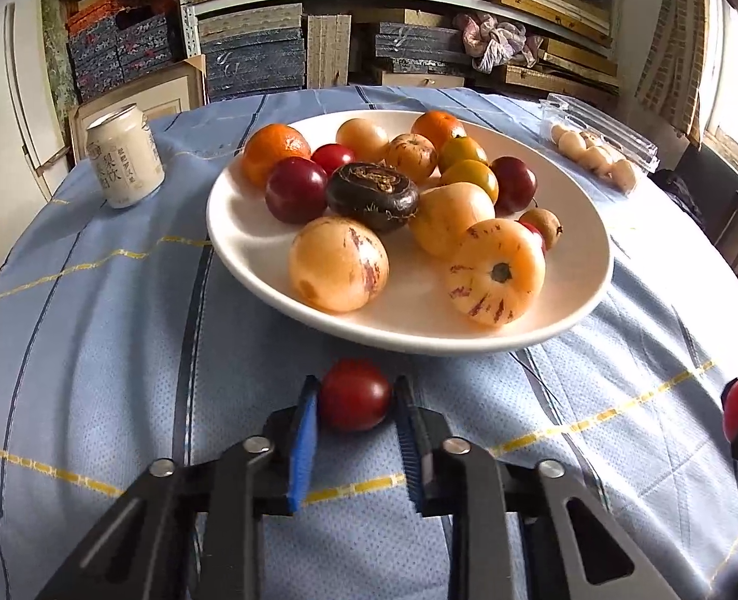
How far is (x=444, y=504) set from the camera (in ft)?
0.217

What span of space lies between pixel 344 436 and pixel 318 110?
42.1 centimetres

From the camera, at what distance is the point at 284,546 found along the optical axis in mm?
88

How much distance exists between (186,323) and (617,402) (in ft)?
0.773

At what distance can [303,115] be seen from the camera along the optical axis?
0.369 metres

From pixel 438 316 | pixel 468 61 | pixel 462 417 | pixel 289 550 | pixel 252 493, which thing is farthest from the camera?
pixel 468 61

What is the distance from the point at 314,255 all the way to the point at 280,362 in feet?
0.168

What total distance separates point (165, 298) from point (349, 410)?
0.131m

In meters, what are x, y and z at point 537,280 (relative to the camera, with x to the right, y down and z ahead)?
(0.074, -0.008, 0.125)

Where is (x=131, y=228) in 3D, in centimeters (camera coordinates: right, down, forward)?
(-19.6, -6.0, 20.5)

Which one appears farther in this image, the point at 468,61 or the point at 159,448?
the point at 468,61

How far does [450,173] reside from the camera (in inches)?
7.08

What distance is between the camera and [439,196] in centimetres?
14.7

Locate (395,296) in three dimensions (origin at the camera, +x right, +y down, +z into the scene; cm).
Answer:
(1.3, -0.2, 15.5)

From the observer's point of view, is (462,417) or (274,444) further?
(462,417)

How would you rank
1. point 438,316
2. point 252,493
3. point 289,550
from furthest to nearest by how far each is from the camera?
point 438,316 → point 289,550 → point 252,493

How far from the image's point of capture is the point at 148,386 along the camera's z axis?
12.4cm

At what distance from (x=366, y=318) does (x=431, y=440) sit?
0.068m

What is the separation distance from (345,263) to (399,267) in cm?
5.1

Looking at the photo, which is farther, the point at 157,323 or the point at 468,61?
the point at 468,61

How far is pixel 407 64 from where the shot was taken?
993 mm

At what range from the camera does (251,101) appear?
442mm

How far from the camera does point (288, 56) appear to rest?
92.7cm
